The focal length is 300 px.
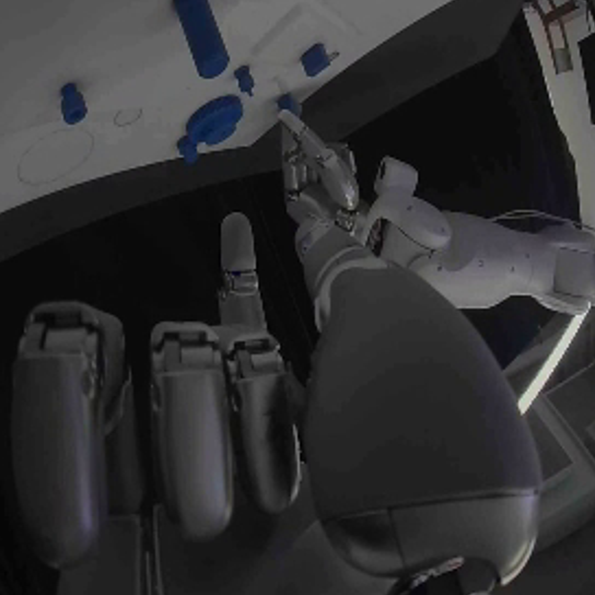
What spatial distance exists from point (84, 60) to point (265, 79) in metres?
0.195

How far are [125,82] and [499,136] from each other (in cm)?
168.5

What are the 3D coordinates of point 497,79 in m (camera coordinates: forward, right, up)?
(1.201, 1.076, 0.943)

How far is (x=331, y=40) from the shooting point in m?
0.239

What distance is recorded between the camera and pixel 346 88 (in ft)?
1.350

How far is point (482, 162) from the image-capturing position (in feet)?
3.995

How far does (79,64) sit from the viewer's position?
105 mm

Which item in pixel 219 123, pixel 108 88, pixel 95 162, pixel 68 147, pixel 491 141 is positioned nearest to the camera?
pixel 108 88

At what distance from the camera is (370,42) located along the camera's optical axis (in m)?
0.282

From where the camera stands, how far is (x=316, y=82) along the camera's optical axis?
0.326 metres

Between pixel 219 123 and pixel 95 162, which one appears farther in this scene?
pixel 219 123

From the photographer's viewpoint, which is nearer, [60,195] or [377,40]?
[60,195]

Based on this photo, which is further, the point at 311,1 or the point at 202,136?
the point at 202,136

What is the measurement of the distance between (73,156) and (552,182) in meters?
2.067

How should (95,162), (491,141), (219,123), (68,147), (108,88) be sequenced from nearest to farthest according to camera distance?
(108,88), (68,147), (95,162), (219,123), (491,141)

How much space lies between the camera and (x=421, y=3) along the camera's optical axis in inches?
8.87

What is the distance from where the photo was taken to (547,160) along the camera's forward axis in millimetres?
1282

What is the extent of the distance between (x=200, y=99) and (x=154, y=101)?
0.056 meters

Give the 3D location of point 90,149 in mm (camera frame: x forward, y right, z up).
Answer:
(197, -171, 97)

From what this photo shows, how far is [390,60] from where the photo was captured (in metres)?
0.368

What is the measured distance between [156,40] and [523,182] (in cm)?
177.9

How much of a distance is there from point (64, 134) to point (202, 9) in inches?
5.07

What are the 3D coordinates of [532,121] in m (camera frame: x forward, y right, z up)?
(1.250, 1.347, 0.812)
